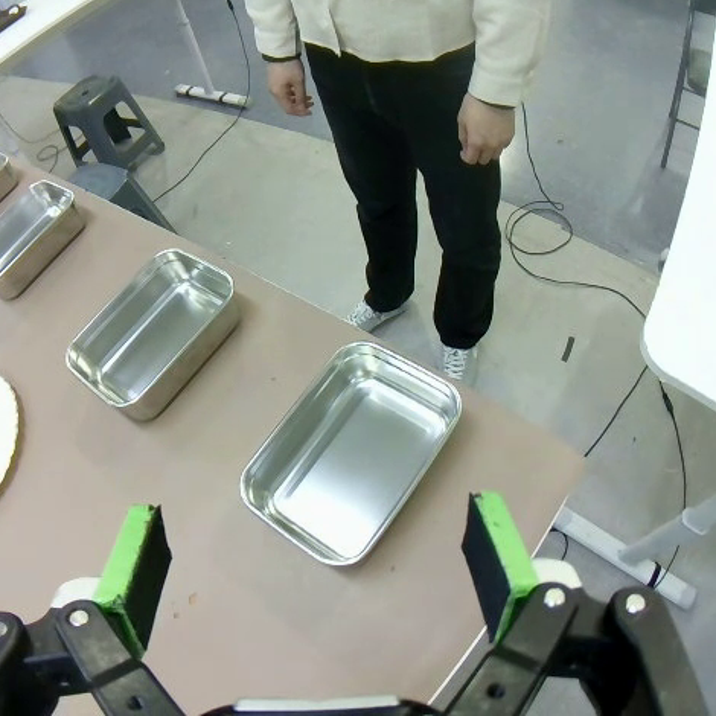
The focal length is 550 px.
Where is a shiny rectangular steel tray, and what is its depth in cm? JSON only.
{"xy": [342, 463], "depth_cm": 50.5}
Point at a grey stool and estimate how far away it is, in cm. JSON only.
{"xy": [89, 107], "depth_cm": 193.5}
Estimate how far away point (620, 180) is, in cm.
173.7
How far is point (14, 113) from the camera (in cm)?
313.2
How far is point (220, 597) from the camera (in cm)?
46.1
